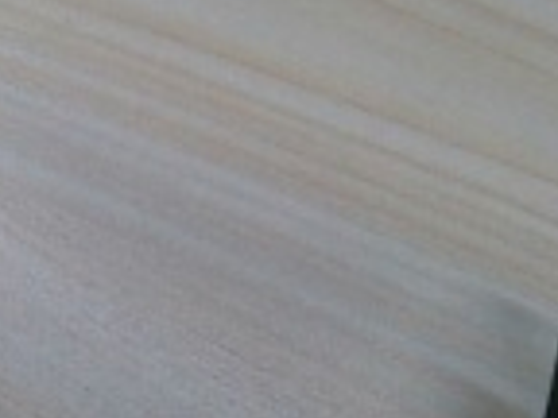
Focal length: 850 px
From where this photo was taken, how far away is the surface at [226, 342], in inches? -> Estimated at 4 in.
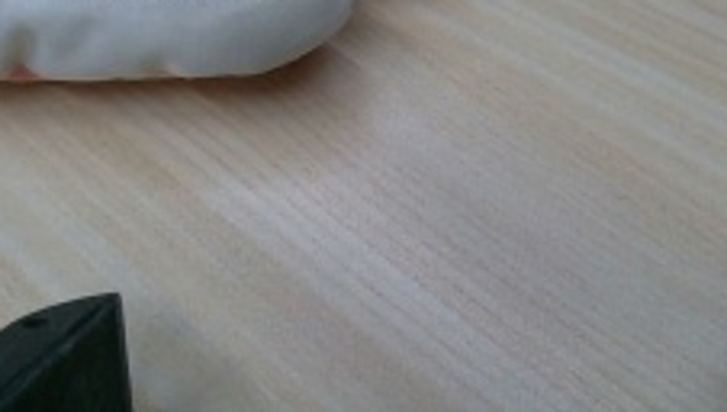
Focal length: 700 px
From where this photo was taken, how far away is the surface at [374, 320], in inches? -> Estimated at 4 in.
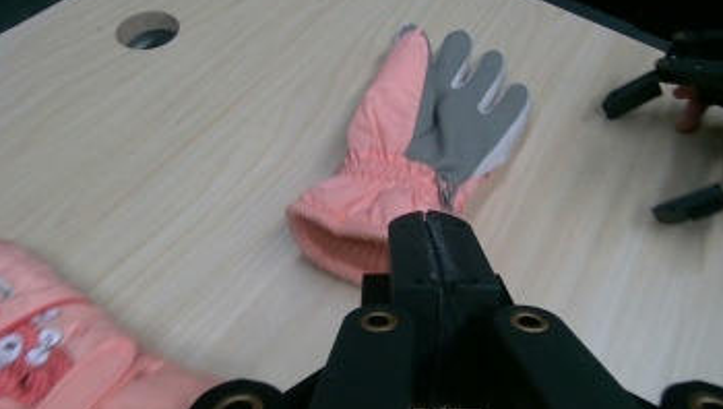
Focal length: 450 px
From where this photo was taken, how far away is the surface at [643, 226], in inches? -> Estimated at 12 in.
